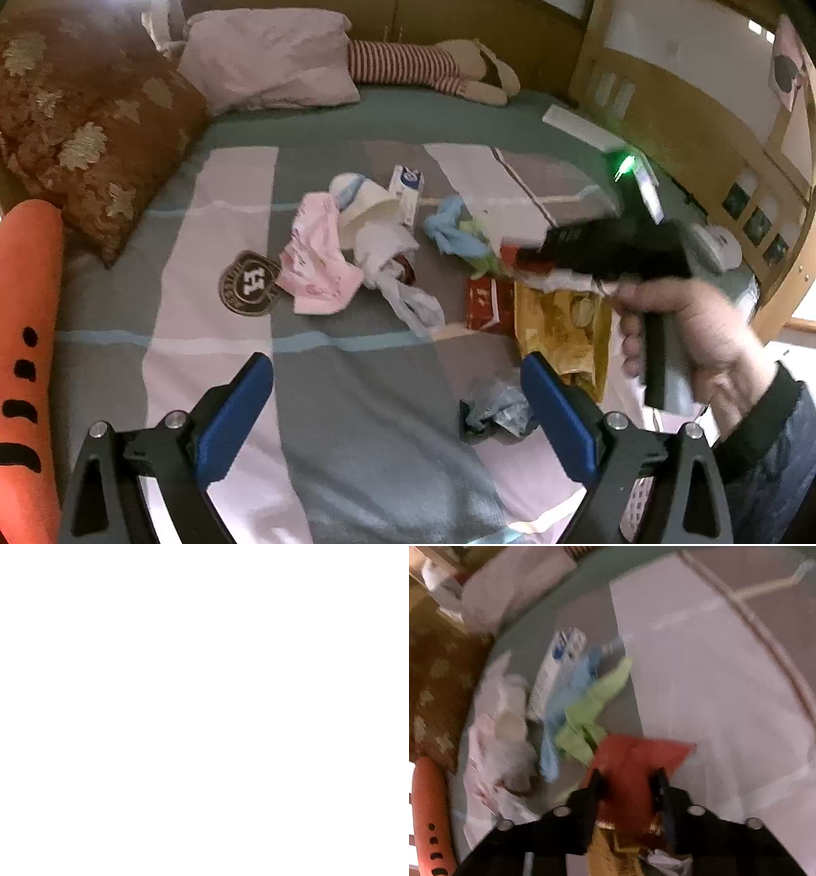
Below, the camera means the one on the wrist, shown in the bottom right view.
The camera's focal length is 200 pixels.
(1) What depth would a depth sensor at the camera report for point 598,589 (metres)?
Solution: 0.347
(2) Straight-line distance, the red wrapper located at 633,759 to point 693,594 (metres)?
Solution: 0.234
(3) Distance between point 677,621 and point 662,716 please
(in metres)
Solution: 0.122
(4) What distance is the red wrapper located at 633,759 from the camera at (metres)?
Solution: 0.115
